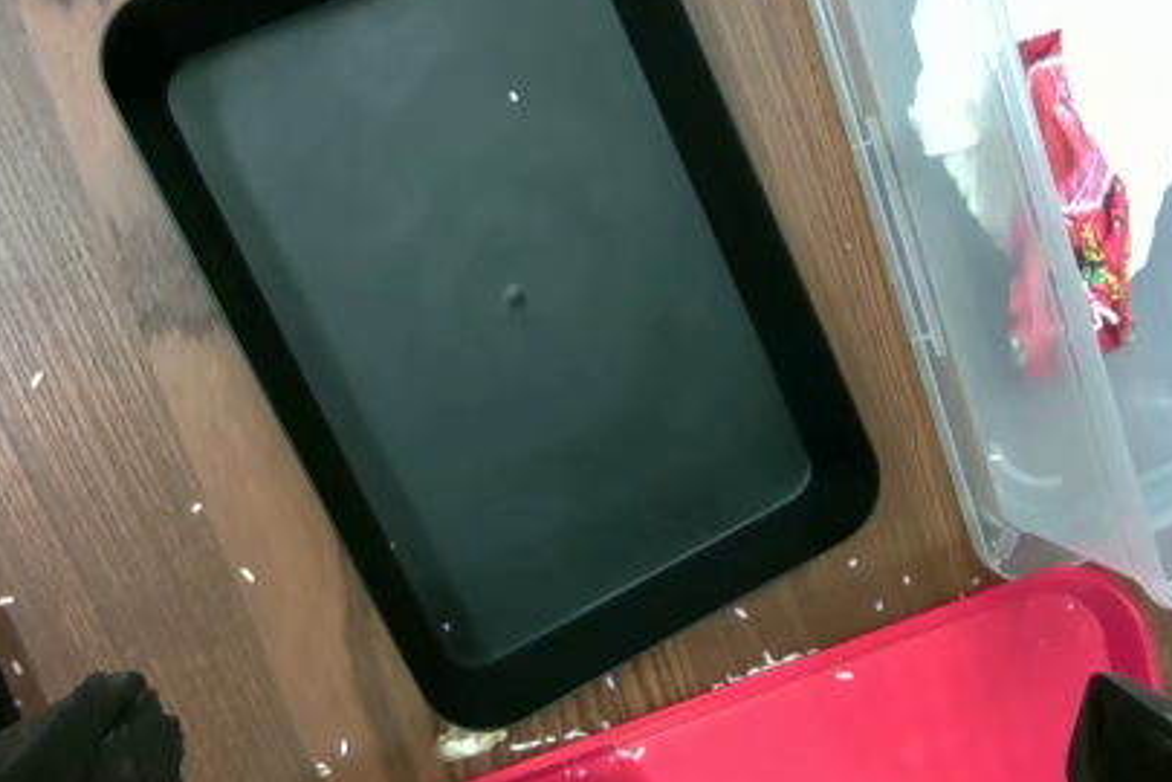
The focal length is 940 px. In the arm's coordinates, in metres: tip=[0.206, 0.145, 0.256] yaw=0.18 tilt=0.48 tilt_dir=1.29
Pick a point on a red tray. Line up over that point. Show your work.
Red tray: pixel (849, 780)
Going straight down, the gripper lands at: (458, 454)
Error right in the image: about 0.166 m
Error up in the image: about -0.142 m
Image right, in the arm's axes = (cos(yaw), sin(yaw)) = (cos(0.18), sin(0.18)) = (0.984, 0.179)
Image up, in the arm's axes = (-sin(yaw), cos(yaw)) = (-0.179, 0.984)
Move = error right * image right + error up * image up = 0.166 * (0.984, 0.179) + (-0.142) * (-0.179, 0.984) = (0.189, -0.110) m
Target = tip + move = (0.206, 0.145) + (0.189, -0.110) = (0.395, 0.035) m
Length of the move = sqrt(0.189^2 + (-0.110)^2) = 0.219 m
Lined up before the move (within 0.02 m)? 0.219 >= 0.02, so no
